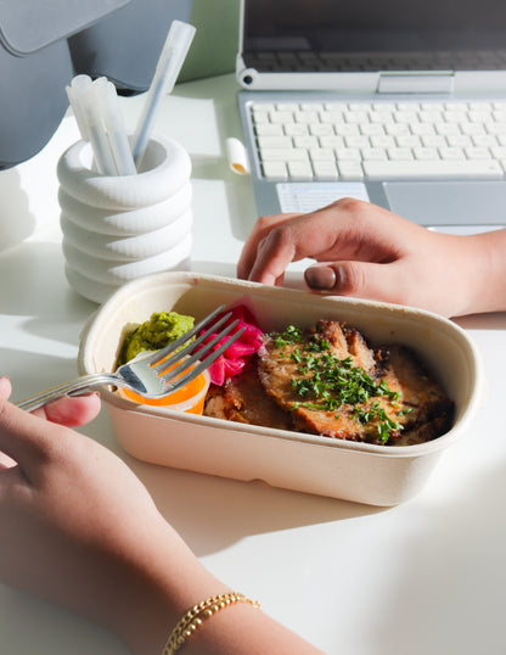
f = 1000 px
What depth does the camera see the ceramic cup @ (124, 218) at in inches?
approx. 23 inches
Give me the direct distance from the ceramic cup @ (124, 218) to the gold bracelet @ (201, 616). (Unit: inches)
approx. 10 inches
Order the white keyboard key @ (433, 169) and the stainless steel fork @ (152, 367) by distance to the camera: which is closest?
the stainless steel fork
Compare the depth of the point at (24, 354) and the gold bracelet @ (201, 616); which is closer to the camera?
the gold bracelet @ (201, 616)
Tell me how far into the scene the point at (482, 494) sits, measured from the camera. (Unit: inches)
approx. 21 inches
